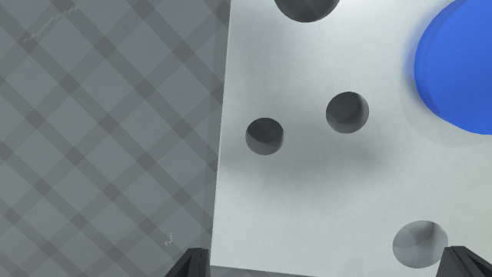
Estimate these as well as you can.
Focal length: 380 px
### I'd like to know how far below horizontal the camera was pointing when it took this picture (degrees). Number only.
74

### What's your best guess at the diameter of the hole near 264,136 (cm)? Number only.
1

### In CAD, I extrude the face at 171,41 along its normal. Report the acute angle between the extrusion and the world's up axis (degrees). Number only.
0

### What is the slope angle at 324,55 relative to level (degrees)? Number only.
0

